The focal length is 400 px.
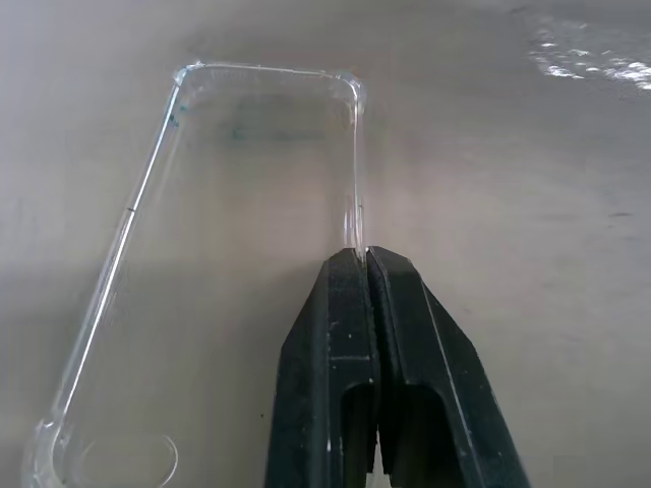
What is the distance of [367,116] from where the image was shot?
132 millimetres

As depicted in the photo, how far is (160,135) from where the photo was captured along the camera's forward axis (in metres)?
0.124

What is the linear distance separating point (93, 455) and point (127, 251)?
49 mm

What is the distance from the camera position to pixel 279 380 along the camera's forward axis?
0.060 m

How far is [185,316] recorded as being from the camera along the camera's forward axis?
0.323 feet

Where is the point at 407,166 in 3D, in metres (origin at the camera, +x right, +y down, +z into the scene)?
(0.025, -0.024, 0.124)

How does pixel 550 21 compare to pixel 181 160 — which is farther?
pixel 550 21

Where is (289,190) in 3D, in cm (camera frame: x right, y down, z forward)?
(-1.1, -1.6, 11.9)

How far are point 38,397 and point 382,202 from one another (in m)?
0.097

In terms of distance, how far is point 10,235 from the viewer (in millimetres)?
106

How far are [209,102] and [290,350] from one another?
95mm

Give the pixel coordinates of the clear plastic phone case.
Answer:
(245,203)

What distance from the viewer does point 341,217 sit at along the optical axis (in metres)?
0.115

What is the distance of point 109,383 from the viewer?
90mm

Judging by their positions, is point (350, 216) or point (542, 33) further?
point (542, 33)

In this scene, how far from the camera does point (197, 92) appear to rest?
129 mm

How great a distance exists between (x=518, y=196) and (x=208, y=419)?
0.105 meters
